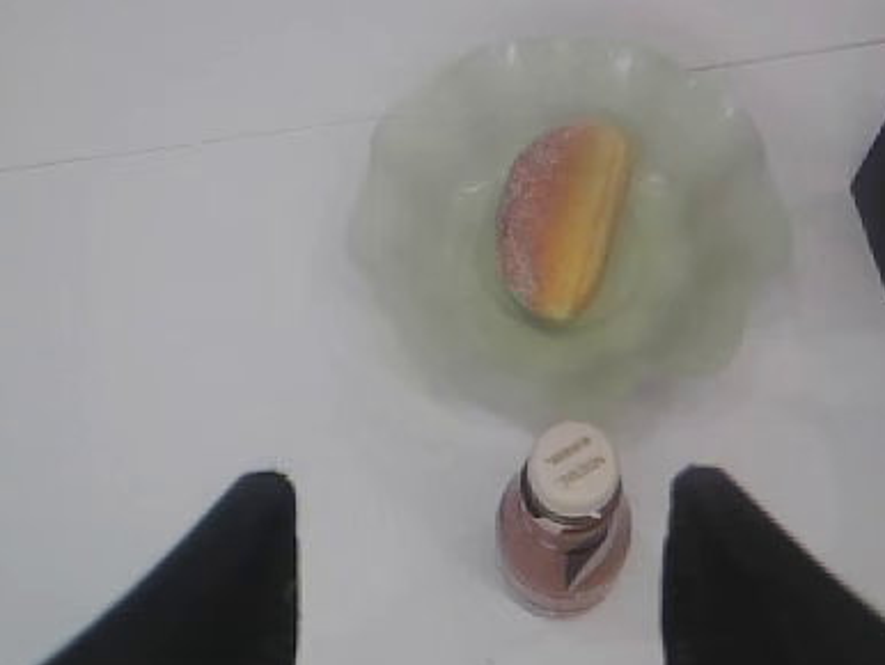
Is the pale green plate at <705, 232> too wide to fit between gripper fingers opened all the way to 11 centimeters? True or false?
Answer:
True
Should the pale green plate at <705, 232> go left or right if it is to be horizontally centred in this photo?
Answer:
Left
